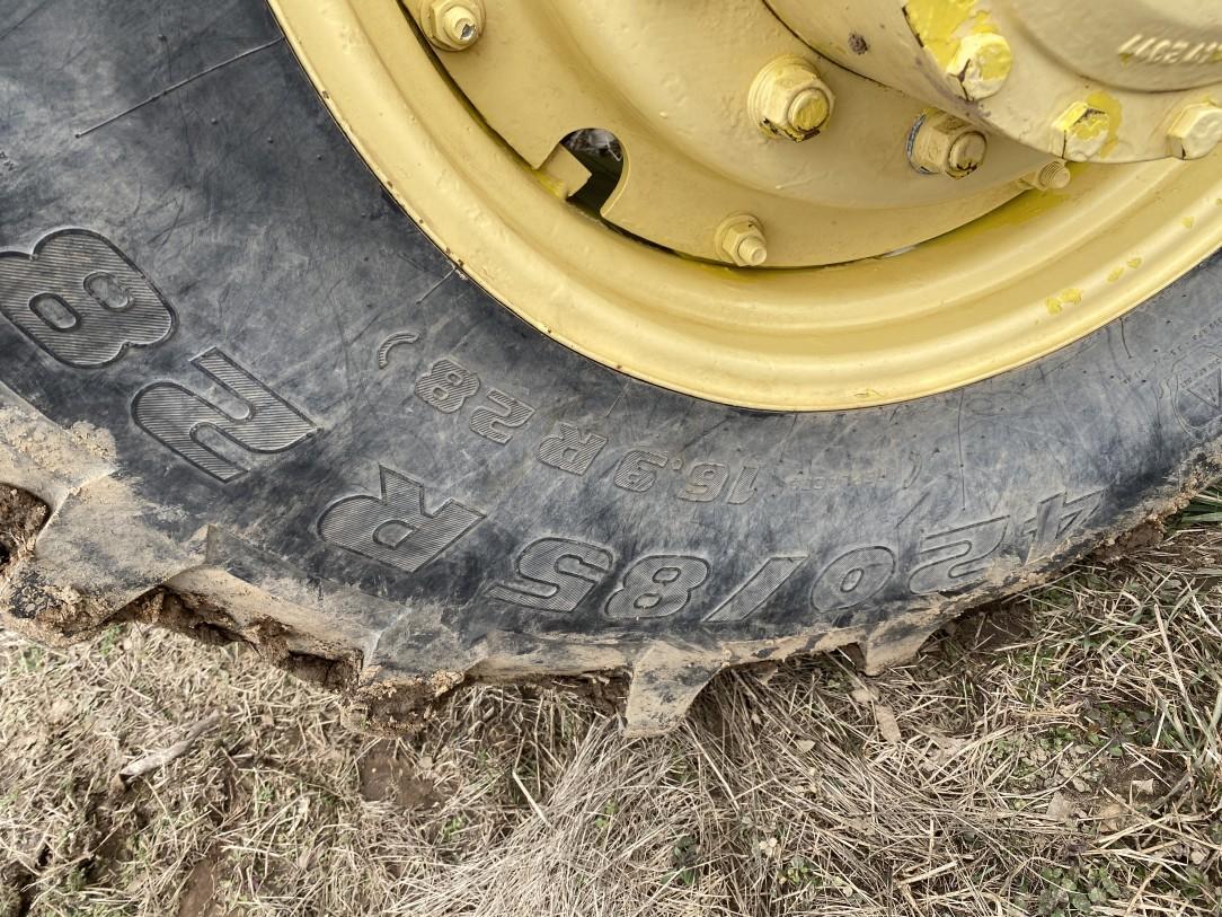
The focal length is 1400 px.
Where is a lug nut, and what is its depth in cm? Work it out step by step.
Position in the image: (789, 99)
Edge pixels: (760, 71), (821, 129)
Size in pixels = sqrt((821 - 760)^2 + (129 - 71)^2) = 84 px
Real size: about 4.7 cm
Distance from the camera = focal length * real size / size in pixels = 1400 * 4.7 / 84 = 78.3 cm
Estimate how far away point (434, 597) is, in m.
0.87
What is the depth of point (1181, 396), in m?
1.03
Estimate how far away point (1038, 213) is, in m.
0.96
